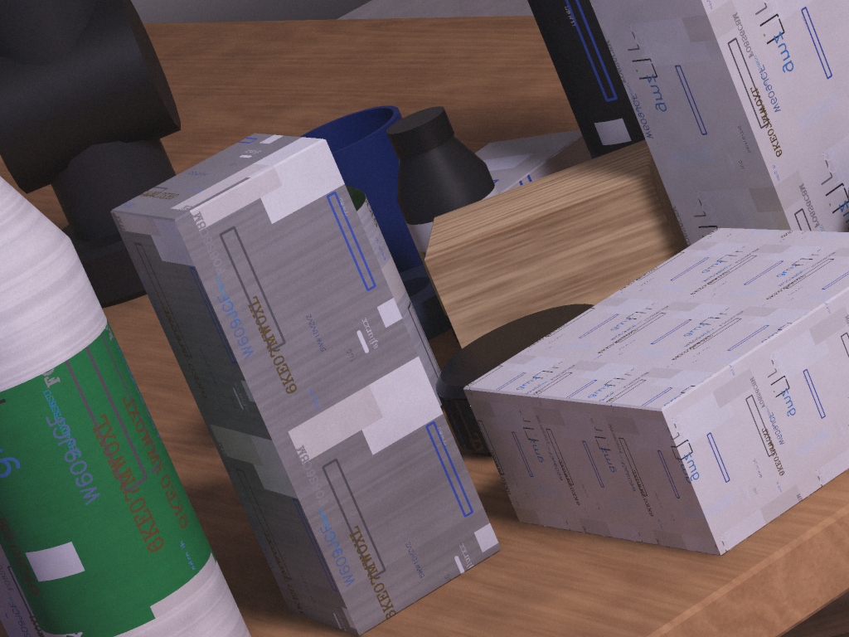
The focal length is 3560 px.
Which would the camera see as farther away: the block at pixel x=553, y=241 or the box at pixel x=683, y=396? The block, I'd say.
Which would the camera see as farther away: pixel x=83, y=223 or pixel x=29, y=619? Pixel x=83, y=223, I'd say.
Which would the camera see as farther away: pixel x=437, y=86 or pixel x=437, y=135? Pixel x=437, y=86, I'd say.
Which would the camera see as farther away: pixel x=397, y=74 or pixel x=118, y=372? Pixel x=397, y=74, I'd say.
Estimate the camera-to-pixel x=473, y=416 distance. Pixel x=473, y=416 sits about 5.1ft away.
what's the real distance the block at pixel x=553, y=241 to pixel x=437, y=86 approx 2.1ft
